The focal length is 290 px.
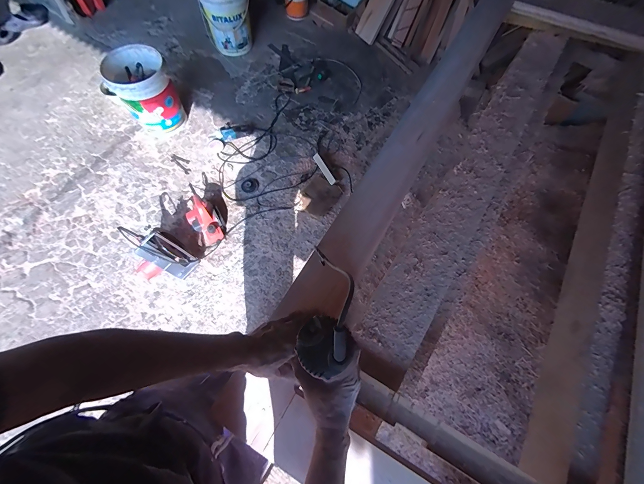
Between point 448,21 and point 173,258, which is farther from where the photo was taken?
point 448,21

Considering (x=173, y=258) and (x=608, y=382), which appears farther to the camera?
(x=173, y=258)

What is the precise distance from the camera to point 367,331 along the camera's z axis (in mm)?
631

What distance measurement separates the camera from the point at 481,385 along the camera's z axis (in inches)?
40.75

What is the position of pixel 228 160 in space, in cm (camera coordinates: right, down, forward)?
(-54.8, -47.7, 168.0)

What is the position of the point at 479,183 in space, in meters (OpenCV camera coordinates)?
(0.444, -0.166, 0.813)

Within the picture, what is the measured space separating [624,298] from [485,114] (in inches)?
25.04

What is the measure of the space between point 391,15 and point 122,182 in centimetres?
215.2

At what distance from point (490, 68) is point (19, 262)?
3.042 meters

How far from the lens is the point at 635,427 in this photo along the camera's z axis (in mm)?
509

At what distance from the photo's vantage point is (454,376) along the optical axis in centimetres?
107.8

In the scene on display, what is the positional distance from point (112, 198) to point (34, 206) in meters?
0.354

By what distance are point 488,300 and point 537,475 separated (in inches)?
24.55

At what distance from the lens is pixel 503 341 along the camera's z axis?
1.048 m

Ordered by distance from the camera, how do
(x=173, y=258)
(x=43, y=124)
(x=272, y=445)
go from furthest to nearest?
(x=43, y=124) → (x=173, y=258) → (x=272, y=445)

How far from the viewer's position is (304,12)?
7.536 ft

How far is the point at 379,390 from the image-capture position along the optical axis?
554mm

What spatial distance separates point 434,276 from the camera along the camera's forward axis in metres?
0.691

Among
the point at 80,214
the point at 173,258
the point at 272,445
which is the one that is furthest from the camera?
the point at 80,214

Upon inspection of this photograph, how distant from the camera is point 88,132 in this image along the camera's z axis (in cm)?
167.4

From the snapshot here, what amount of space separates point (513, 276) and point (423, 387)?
54.6 centimetres

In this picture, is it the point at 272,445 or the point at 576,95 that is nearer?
the point at 272,445

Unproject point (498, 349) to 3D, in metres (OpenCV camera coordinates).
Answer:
(0.641, 0.391, 1.046)
